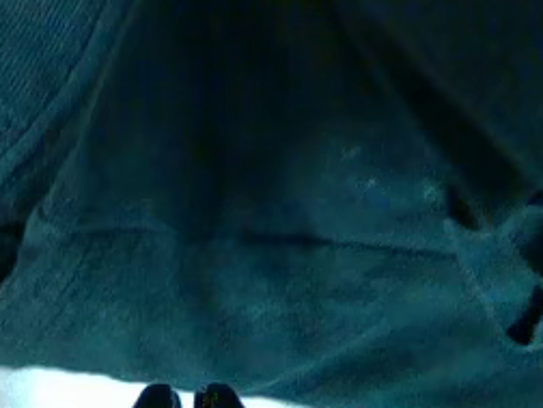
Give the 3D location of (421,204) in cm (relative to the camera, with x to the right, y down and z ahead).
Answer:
(2.7, 0.0, 13.4)

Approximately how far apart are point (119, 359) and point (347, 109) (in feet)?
0.221

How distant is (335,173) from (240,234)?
0.022 meters

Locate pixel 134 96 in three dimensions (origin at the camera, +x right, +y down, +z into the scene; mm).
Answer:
(-25, -19, 124)

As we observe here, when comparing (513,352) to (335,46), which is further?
(513,352)

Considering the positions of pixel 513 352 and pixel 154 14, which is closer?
pixel 154 14

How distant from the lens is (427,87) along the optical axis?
12.3cm

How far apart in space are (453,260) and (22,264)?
0.082m

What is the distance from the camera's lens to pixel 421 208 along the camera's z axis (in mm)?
134

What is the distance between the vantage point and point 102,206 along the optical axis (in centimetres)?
12.8

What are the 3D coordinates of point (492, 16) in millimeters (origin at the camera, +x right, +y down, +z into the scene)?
(36, -32, 121)

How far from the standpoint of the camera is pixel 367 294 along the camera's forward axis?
141 millimetres

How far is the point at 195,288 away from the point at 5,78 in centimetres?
5.3

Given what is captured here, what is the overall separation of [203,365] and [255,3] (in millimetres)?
73

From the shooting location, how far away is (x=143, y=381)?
0.146 metres

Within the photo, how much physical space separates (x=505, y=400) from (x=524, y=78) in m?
0.070

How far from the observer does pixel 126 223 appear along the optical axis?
130 mm

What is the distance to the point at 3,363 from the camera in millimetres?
141

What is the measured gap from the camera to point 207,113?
0.417 feet

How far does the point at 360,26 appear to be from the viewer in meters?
0.120

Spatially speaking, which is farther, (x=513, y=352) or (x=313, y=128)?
(x=513, y=352)
